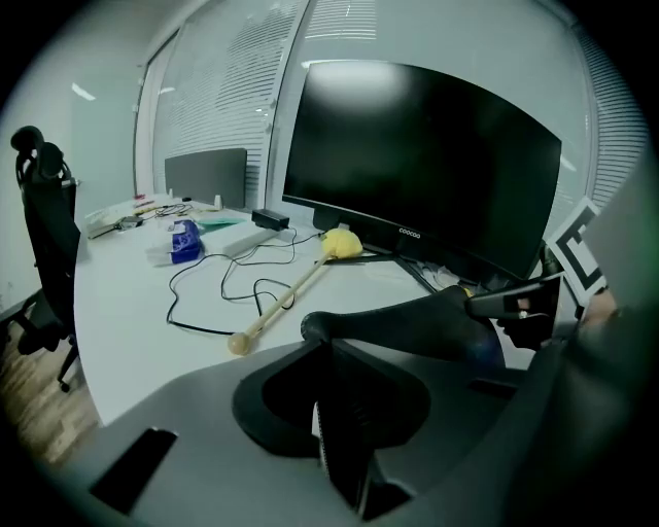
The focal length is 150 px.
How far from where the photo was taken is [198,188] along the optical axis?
0.607 m

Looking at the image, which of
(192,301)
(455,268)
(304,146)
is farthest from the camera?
(455,268)

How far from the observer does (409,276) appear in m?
0.353

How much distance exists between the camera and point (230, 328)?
0.532 ft

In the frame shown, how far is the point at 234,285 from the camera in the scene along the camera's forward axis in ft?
0.741

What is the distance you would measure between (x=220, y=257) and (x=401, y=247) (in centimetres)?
41.4

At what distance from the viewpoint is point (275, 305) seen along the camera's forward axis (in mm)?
188

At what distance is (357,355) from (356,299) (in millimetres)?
183

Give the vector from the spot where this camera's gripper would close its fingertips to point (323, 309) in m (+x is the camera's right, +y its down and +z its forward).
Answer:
(-0.014, 0.012, 0.114)

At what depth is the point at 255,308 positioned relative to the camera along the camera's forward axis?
19.9 centimetres

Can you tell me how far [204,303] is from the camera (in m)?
0.182

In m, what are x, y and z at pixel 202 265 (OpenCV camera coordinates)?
(-0.237, 0.000, 0.247)

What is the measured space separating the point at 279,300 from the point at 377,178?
27.8cm

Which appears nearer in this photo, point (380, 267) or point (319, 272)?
point (319, 272)

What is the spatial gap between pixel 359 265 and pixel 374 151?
24.3cm

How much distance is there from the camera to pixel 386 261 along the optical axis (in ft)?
1.262

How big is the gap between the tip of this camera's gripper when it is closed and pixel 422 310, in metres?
0.115

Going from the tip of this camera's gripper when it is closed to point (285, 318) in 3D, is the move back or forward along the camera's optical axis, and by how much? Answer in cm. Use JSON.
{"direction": "forward", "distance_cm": 8.6}

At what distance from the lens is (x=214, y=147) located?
51.7 cm

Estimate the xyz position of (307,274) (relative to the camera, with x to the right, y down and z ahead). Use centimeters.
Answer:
(-3.4, 1.5, 25.3)

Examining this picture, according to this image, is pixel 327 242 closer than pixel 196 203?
Yes

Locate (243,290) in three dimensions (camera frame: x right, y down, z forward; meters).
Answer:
(-0.130, 0.040, 0.221)

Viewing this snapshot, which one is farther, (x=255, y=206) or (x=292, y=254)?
(x=255, y=206)

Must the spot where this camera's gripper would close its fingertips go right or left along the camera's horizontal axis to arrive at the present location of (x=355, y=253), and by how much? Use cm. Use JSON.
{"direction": "right", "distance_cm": 5.7}

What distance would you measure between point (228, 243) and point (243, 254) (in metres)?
0.040

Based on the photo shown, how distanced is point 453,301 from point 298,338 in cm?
21.4

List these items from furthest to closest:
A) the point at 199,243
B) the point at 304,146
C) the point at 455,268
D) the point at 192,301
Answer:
the point at 455,268 > the point at 304,146 > the point at 199,243 > the point at 192,301
